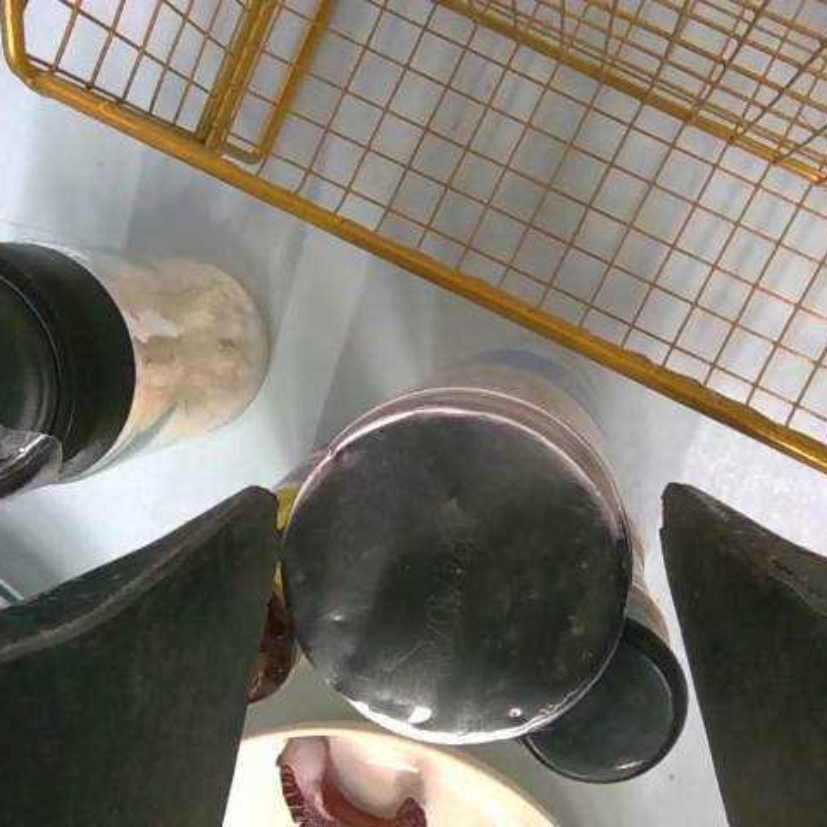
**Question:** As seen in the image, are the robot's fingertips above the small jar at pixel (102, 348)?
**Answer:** no

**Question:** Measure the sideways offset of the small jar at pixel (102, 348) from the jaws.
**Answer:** left by 86 mm

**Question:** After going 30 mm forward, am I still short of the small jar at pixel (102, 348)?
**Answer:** yes

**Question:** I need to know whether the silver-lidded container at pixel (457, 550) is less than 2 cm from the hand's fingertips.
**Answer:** no

